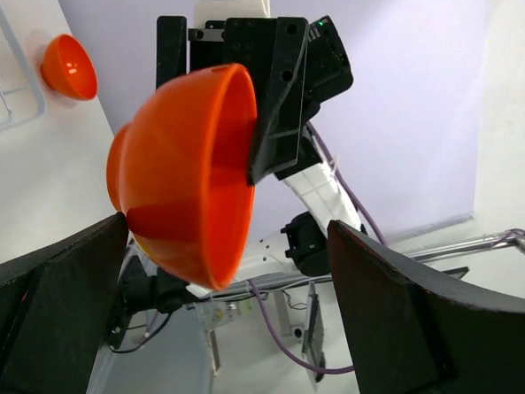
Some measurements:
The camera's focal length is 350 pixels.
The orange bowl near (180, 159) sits 126mm from the camera.
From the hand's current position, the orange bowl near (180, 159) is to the left.
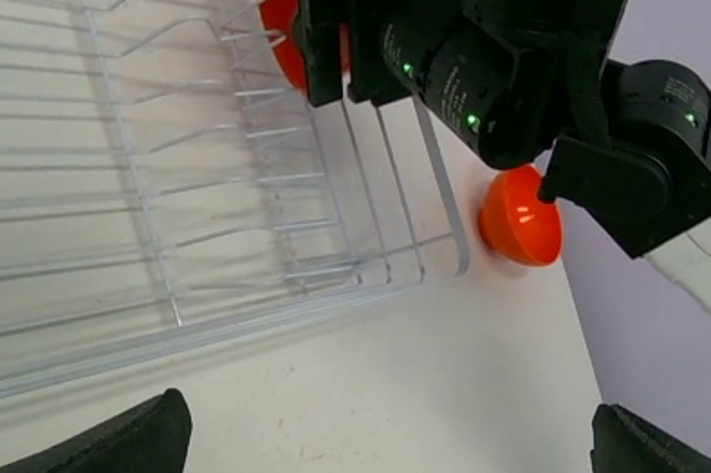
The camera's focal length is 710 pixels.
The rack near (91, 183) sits 424mm from the camera.
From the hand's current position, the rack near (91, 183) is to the left.
